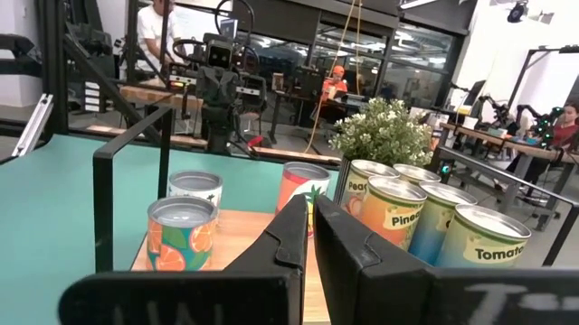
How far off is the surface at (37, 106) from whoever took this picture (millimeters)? 624 mm
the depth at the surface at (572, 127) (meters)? 2.817 m
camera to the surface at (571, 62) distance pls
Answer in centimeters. 322.0 cm
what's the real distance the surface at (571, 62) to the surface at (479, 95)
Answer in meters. 0.881 m
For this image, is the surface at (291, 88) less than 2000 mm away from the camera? no
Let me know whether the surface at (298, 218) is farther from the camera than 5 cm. yes
